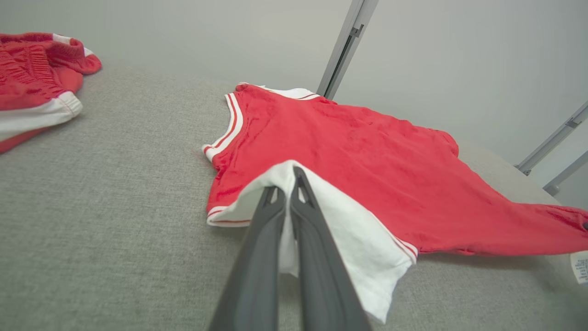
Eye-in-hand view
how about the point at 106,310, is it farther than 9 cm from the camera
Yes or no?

Yes

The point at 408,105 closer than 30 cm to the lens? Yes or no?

No

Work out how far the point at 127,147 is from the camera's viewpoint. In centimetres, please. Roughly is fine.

20 cm

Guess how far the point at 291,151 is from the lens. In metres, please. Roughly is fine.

0.26 m

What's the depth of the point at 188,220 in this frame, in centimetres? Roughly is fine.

17 cm

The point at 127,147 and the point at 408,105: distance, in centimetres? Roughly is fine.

84 cm

